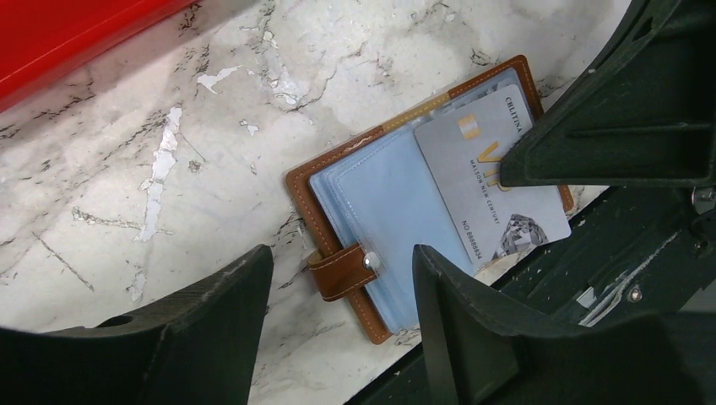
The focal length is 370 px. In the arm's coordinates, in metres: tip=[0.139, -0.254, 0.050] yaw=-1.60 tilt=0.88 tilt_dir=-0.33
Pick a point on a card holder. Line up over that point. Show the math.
Card holder: pixel (341, 274)
Going straight down, the gripper lands at: (323, 242)
Gap right in the image: about 0.006 m
Gap up in the image: about -0.014 m
Image right, in the arm's axes = (cos(yaw), sin(yaw)) = (cos(-1.60), sin(-1.60)) = (-0.029, -1.000)
Image up, in the arm's axes = (-sin(yaw), cos(yaw)) = (1.000, -0.029)
Move = gap right * image right + gap up * image up = 0.006 * (-0.029, -1.000) + (-0.014) * (1.000, -0.029) = (-0.014, -0.006) m
New position = tip + move = (0.139, -0.254) + (-0.014, -0.006) = (0.125, -0.260) m
Length of the move = sqrt((-0.014)^2 + (-0.006)^2) = 0.015 m
Lined up before the move (within 0.02 m)? 0.015 < 0.02, so yes
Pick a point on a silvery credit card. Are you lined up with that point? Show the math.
Silvery credit card: pixel (508, 219)
Going straight down, the gripper lands at: (323, 242)
Gap right in the image: about 0.097 m
Gap up in the image: about 0.011 m
Image right, in the arm's axes = (cos(yaw), sin(yaw)) = (cos(-1.60), sin(-1.60)) = (-0.029, -1.000)
Image up, in the arm's axes = (-sin(yaw), cos(yaw)) = (1.000, -0.029)
Move = gap right * image right + gap up * image up = 0.097 * (-0.029, -1.000) + 0.011 * (1.000, -0.029) = (0.008, -0.097) m
New position = tip + move = (0.139, -0.254) + (0.008, -0.097) = (0.147, -0.351) m
Length of the move = sqrt(0.008^2 + (-0.097)^2) = 0.097 m
Lined up (within 0.02 m)? 0.097 >= 0.02, so no
